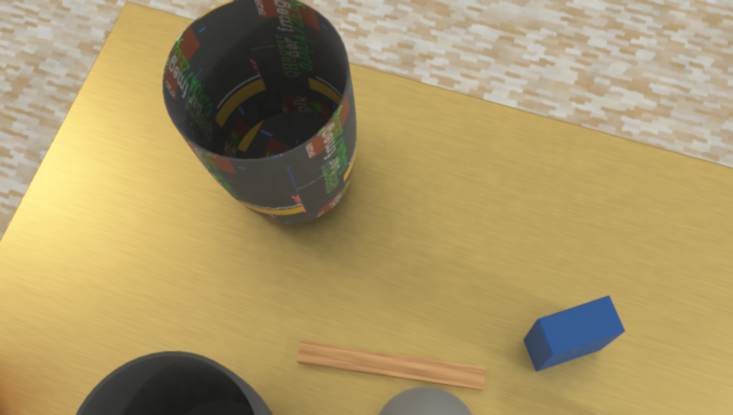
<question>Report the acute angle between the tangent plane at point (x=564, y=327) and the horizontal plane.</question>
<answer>0°.</answer>
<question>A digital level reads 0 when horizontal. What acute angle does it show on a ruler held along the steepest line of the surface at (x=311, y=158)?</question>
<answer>89°.</answer>
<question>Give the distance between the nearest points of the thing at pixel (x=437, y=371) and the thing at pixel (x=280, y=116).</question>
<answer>72mm.</answer>
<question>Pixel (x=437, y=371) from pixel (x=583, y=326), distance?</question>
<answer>91mm.</answer>
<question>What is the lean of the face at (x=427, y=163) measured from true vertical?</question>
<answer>90°.</answer>
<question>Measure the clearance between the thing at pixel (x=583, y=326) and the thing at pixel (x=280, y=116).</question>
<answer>131mm.</answer>
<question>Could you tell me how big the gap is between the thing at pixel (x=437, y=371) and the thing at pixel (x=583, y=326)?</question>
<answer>26mm.</answer>
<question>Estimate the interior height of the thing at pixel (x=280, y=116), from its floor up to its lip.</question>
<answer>112mm.</answer>
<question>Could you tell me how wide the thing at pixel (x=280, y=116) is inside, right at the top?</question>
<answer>91mm.</answer>
